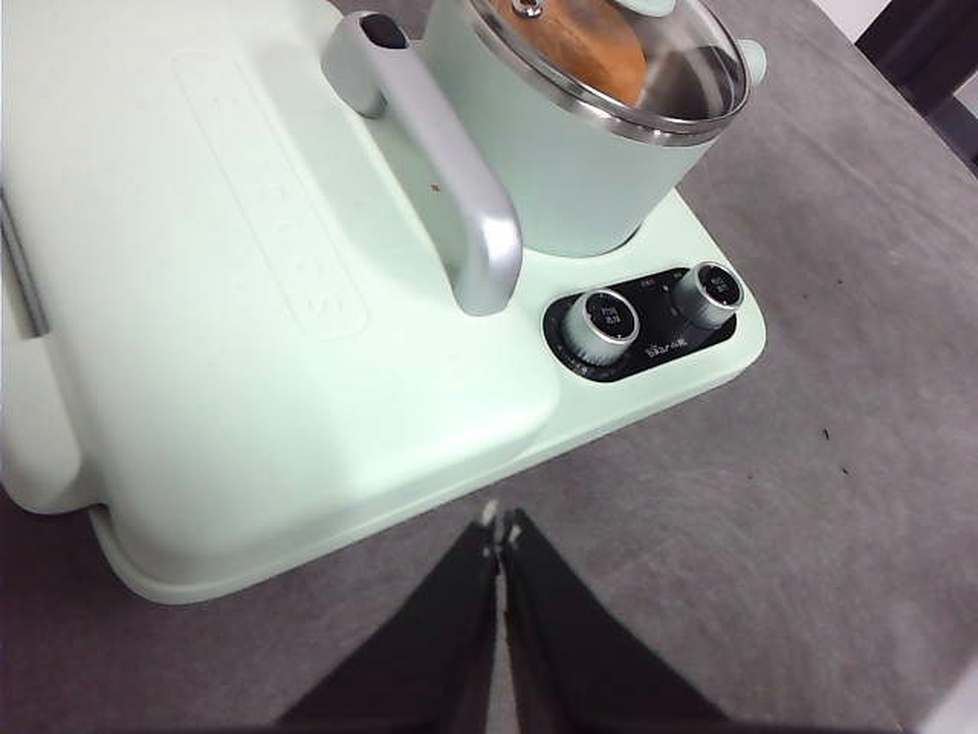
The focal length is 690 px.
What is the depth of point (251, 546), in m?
0.210
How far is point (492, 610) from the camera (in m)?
0.107
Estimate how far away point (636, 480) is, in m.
0.380
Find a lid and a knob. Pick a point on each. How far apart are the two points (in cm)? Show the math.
Lid: pixel (633, 80), depth ≈ 35.0 cm
Knob: pixel (599, 328), depth ≈ 32.7 cm
Offset across the image ≈ 12.7 cm
Depth offset = 35.0 − 32.7 = 2.3 cm
Straight-line distance = √(offset across the image² + depth offset²) = √(12.7² + 2.3²) = 12.9 cm
